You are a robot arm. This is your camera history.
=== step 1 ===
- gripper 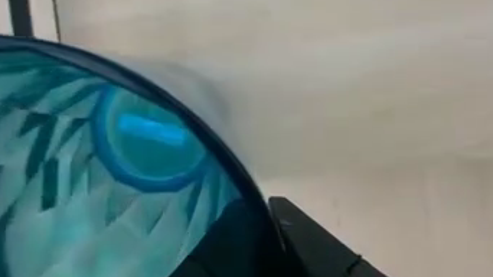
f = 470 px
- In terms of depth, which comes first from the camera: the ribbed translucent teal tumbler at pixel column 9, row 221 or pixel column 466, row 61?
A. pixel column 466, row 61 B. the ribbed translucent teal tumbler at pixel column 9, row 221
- B
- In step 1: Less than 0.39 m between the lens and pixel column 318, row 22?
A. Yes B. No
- A
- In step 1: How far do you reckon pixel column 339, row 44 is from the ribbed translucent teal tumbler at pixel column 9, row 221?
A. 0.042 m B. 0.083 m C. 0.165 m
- C
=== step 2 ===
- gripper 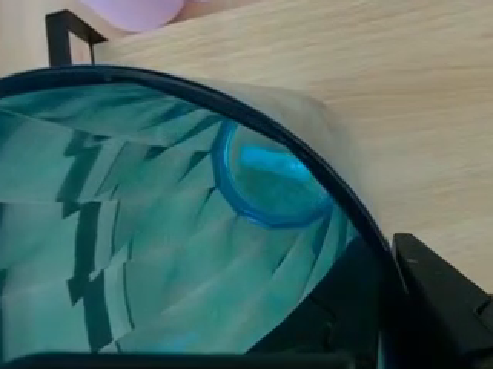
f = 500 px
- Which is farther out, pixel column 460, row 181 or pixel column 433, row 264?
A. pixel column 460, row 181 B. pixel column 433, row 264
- A
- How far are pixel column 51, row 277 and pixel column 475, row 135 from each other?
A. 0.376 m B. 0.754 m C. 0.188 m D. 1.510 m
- C
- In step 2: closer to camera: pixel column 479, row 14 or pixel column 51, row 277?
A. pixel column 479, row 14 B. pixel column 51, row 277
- B
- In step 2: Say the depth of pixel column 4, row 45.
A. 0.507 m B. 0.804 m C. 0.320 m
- A
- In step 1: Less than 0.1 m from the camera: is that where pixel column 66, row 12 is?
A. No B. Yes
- A
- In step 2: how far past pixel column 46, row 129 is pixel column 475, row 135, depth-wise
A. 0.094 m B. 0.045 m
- A
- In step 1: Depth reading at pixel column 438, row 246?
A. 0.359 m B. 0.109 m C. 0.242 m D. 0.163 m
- C
